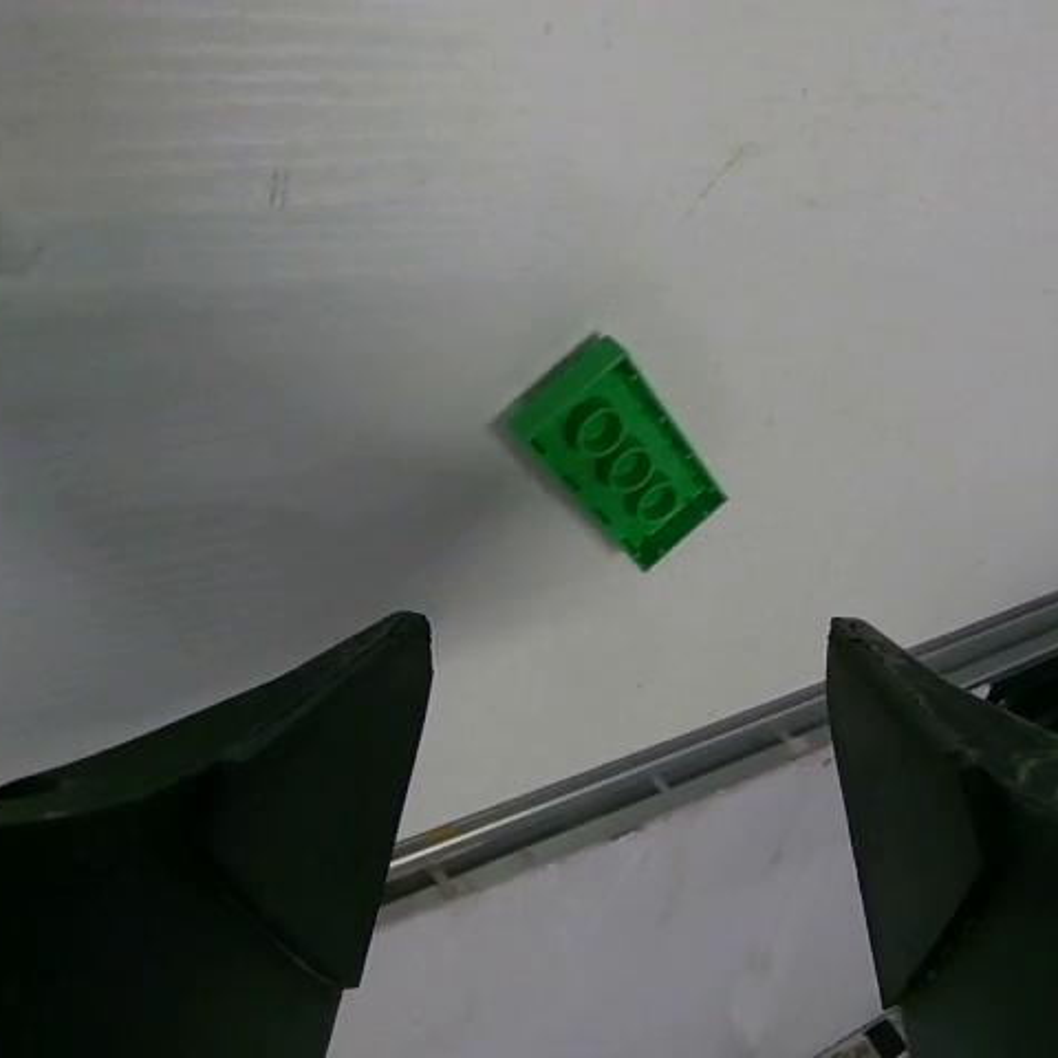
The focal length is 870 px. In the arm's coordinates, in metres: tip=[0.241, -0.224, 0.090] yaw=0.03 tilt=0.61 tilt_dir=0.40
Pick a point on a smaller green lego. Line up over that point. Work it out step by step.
Smaller green lego: at (591, 419)
Where the gripper would land: (456, 438)
Offset right in the picture ~ 0.029 m
Offset up in the picture ~ 0.001 m
Picture right, in the arm's axes = (cos(yaw), sin(yaw)) = (cos(0.03), sin(0.03)) = (1.000, 0.030)
Picture up, in the arm's axes = (-sin(yaw), cos(yaw)) = (-0.030, 1.000)
Move = offset right * picture right + offset up * picture up = 0.029 * (1.000, 0.030) + 0.001 * (-0.030, 1.000) = (0.029, 0.002) m
Goal = tip + move = (0.241, -0.224) + (0.029, 0.002) = (0.270, -0.222) m
Length of the move = sqrt(0.029**2 + 0.002**2) = 0.029 m
Lined up to begin with (within 0.02 m)? 0.029 >= 0.02, so no
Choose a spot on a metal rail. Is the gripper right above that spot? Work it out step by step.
Metal rail: at (596, 805)
Where the gripper would land: (456, 438)
Offset right in the picture ~ 0.031 m
Offset up in the picture ~ -0.176 m
Picture right, in the arm's axes = (cos(yaw), sin(yaw)) = (cos(0.03), sin(0.03)) = (1.000, 0.030)
Picture up, in the arm's axes = (-sin(yaw), cos(yaw)) = (-0.030, 1.000)
Move = offset right * picture right + offset up * picture up = 0.031 * (1.000, 0.030) + (-0.176) * (-0.030, 1.000) = (0.036, -0.175) m
Goal = tip + move = (0.241, -0.224) + (0.036, -0.175) = (0.277, -0.399) m
Length of the move = sqrt(0.036**2 + (-0.175)**2) = 0.179 m
Lined up (within 0.02 m)? 0.179 >= 0.02, so no
